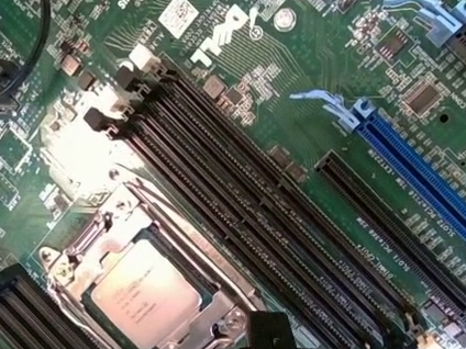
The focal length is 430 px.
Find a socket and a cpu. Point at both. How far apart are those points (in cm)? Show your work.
Socket: pixel (77, 265), depth ~ 19.9 cm
Cpu: pixel (146, 295), depth ~ 18.9 cm
Gap across the image ~ 3.6 cm
Depth gap = 19.9 - 18.9 = 1.0 cm
Distance = sqrt(gap across the image**2 + depth gap**2) = sqrt(3.6**2 + 1.0**2) = 3.7 cm
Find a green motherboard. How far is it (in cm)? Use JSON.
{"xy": [242, 78], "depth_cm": 16.6}
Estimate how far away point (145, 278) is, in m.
0.188
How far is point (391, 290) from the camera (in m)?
0.165
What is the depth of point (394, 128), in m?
0.156
